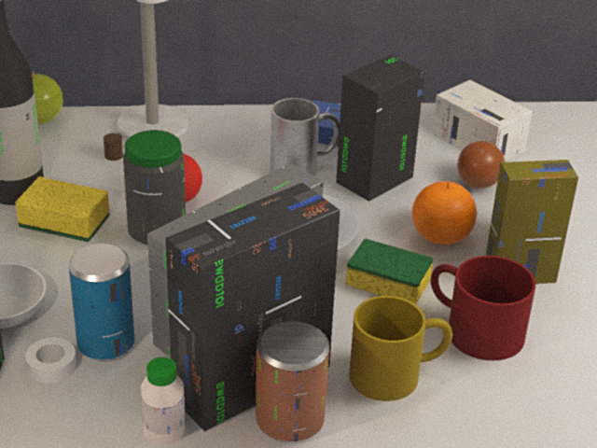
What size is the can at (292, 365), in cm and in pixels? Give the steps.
Physical size ~ 12.6 cm
Edge pixels: (291, 441), (293, 321)
Apparent size = sqrt((293 - 291)**2 + (441 - 321)**2) = 120 px
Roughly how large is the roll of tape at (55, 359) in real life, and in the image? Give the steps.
Physical size ~ 5.3 cm
Edge pixels: (26, 363), (75, 357)
Apparent size = sqrt((75 - 26)**2 + (363 - 357)**2) = 49 px
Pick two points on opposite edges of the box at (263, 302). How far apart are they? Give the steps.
Physical size ~ 18.8 cm
Edge pixels: (169, 340), (335, 274)
Apparent size = sqrt((335 - 169)**2 + (340 - 274)**2) = 179 px
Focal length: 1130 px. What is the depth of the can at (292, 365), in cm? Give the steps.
Depth = focal length * physical size / apparent size = 1130 * 12.6 / 120 = 118.7 cm
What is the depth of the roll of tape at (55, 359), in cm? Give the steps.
Depth = focal length * physical size / apparent size = 1130 * 5.3 / 49 = 122.2 cm
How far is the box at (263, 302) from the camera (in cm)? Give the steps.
Depth = focal length * physical size / apparent size = 1130 * 18.8 / 179 = 118.7 cm
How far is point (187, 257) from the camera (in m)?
1.089
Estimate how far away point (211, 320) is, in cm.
111.8
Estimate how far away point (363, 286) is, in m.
1.397
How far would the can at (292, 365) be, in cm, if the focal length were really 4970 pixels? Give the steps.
Depth = focal length * physical size / apparent size = 4970 * 12.6 / 120 = 521.9 cm
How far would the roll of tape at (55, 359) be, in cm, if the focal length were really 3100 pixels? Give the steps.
Depth = focal length * physical size / apparent size = 3100 * 5.3 / 49 = 335.3 cm
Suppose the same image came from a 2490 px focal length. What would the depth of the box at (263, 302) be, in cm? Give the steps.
Depth = focal length * physical size / apparent size = 2490 * 18.8 / 179 = 261.5 cm
